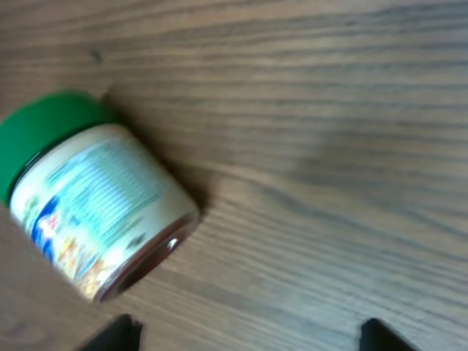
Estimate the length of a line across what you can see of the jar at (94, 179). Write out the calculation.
Actual size ~ 6.3 cm
Opposite edges: (31, 238), (137, 141)
Size in pixels = sqrt((137 - 31)**2 + (238 - 141)**2) = 144 px
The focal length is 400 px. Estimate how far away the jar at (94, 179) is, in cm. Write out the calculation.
Depth = focal length * actual size / size in pixels = 400 * 6.3 / 144 = 17.5 cm
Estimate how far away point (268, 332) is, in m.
0.219
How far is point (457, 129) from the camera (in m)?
0.158
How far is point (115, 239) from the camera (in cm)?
16.0
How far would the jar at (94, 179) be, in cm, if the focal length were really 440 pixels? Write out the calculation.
Depth = focal length * actual size / size in pixels = 440 * 6.3 / 144 = 19.2 cm
